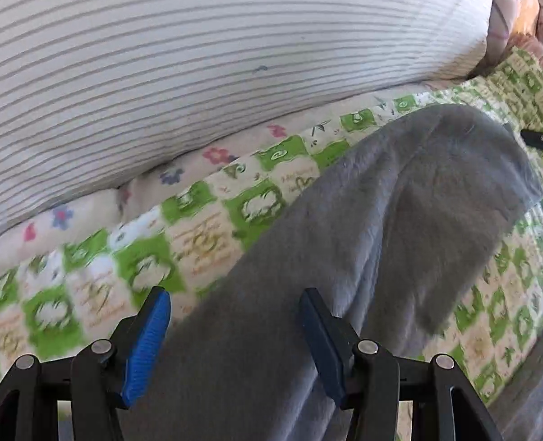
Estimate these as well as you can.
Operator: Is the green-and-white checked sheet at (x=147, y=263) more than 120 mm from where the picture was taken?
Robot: Yes.
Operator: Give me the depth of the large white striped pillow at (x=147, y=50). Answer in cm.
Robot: 12.3 cm.
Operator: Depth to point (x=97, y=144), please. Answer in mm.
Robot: 154 mm.
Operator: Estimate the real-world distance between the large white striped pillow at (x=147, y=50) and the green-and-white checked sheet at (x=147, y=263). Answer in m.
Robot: 0.122 m.
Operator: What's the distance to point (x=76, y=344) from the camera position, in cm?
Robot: 11.9 cm.
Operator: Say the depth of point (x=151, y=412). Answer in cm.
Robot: 10.1 cm.
